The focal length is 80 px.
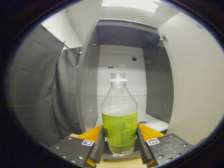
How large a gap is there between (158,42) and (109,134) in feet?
1.807

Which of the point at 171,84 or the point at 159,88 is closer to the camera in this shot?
the point at 171,84

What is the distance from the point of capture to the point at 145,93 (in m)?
0.532

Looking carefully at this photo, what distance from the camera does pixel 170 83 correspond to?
0.917 ft

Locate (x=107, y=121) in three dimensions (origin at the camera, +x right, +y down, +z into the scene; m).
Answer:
(-0.008, 0.068, 0.104)

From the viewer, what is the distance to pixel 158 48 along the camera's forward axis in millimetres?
356

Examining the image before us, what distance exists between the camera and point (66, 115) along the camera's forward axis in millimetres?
748

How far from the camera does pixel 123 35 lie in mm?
406

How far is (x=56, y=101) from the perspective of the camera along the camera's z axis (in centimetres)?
77.0

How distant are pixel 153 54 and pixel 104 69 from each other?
0.381 metres

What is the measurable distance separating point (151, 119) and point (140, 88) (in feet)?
0.887

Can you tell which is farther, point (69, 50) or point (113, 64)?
point (69, 50)

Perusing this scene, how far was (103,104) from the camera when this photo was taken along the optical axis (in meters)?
0.120

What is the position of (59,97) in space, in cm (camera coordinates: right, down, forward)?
(-70.0, 19.5, 79.3)

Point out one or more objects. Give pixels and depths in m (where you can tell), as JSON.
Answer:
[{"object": "clear bottle", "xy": [120, 116]}, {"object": "cabinet door", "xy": [198, 81]}, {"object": "open cabinet", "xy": [121, 68], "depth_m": 0.555}]

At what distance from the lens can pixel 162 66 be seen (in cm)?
33.9

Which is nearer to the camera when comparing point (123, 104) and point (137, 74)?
point (123, 104)

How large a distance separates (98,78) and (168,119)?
20.94 inches
